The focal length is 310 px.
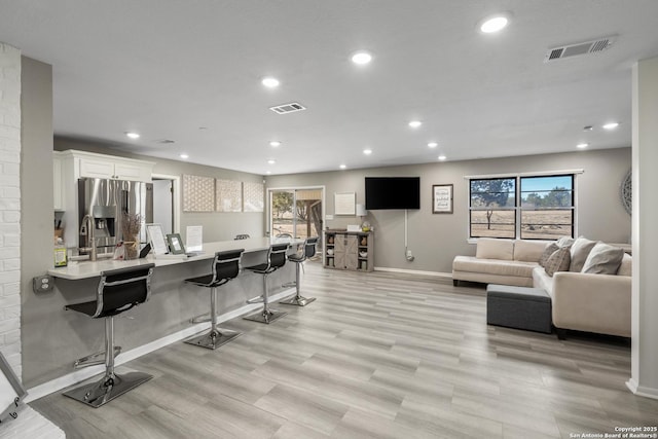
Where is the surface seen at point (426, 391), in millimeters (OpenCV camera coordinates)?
(771, 1363, 2479)

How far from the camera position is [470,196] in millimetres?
6902

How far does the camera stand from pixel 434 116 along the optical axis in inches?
152

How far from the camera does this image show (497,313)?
3.89 m

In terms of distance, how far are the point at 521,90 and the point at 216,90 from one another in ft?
9.84

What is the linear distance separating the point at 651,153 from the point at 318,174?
692 cm

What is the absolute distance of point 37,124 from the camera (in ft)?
7.84

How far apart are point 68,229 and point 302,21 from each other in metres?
4.72

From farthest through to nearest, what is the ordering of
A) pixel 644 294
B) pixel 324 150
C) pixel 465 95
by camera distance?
1. pixel 324 150
2. pixel 465 95
3. pixel 644 294

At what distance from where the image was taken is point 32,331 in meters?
2.35

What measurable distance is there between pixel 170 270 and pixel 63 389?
1256 millimetres

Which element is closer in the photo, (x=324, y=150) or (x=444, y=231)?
(x=324, y=150)

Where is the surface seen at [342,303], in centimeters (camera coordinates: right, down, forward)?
(22, 132, 488)

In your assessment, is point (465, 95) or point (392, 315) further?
point (392, 315)

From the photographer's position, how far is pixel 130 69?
2.60 metres

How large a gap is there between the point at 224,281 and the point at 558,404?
10.5 ft

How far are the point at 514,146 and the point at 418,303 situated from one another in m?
3.27

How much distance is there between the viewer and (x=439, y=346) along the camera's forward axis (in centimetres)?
330

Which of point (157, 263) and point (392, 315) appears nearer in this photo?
point (157, 263)

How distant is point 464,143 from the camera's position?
5.27m

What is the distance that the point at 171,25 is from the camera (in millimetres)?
1986

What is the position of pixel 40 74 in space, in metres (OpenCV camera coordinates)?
(-2.27, -1.14, 2.46)

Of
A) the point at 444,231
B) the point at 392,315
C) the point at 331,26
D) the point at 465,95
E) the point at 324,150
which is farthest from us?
the point at 444,231
